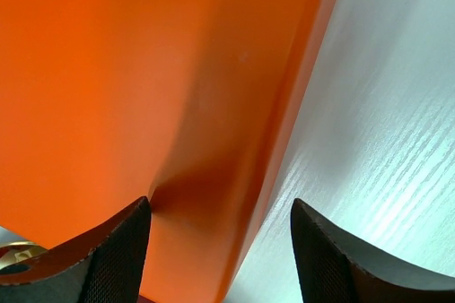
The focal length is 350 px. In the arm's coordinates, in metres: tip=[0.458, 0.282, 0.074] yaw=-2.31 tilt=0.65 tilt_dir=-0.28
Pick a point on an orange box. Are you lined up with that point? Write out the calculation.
Orange box: pixel (110, 75)
Where the gripper would land if lowered straight down: (219, 205)
Error right in the image ≈ -0.043 m
Error up in the image ≈ 0.053 m
Image right, in the arm's axes = (cos(yaw), sin(yaw)) = (cos(-2.31), sin(-2.31)) = (-0.674, -0.739)
Image up, in the arm's axes = (-sin(yaw), cos(yaw)) = (0.739, -0.674)
Move = error right × image right + error up × image up = -0.043 × (-0.674, -0.739) + 0.053 × (0.739, -0.674) = (0.068, -0.004) m
Target = tip + move = (0.458, 0.282) + (0.068, -0.004) = (0.526, 0.278) m
Distance to move = √(0.068² + (-0.004)²) = 0.068 m
Lined up (within 0.02 m)? 0.068 ≥ 0.02, so no
